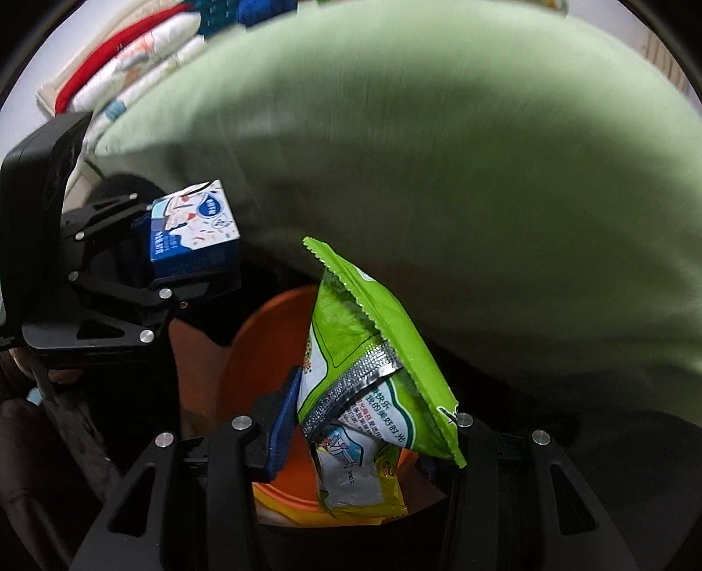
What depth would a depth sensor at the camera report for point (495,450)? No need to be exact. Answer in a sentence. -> The depth of point (495,450) is 60 mm.
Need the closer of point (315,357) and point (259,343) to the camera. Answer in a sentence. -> Between point (315,357) and point (259,343), the lens is nearest to point (315,357).
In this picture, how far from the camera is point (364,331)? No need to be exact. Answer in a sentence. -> The camera is separated from point (364,331) by 88 mm.
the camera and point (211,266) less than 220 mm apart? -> Yes
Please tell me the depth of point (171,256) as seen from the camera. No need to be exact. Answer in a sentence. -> Measured from the camera, point (171,256) is 121 mm away.
